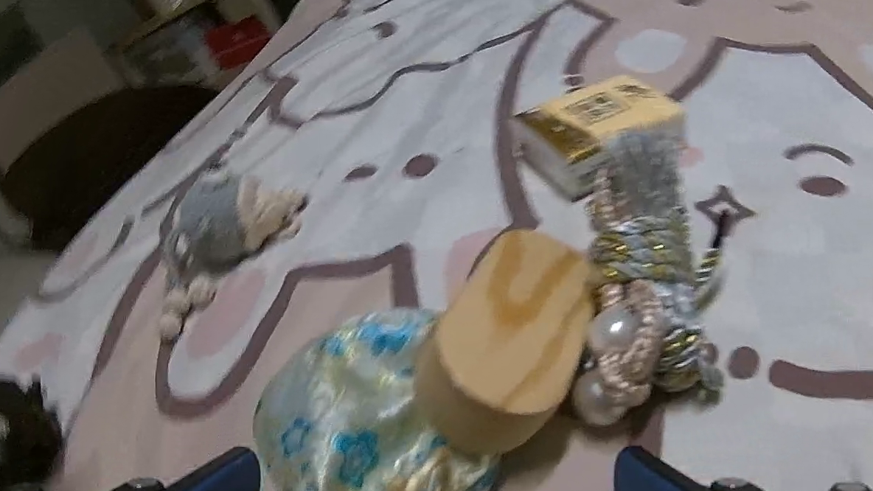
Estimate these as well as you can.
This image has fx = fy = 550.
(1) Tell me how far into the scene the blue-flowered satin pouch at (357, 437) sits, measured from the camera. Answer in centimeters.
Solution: 17 centimeters.
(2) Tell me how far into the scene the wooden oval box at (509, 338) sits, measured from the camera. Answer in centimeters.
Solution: 16 centimeters.
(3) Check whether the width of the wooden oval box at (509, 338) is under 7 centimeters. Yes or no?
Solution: Yes.
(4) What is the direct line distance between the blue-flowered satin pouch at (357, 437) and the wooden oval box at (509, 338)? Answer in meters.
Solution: 0.06 meters.
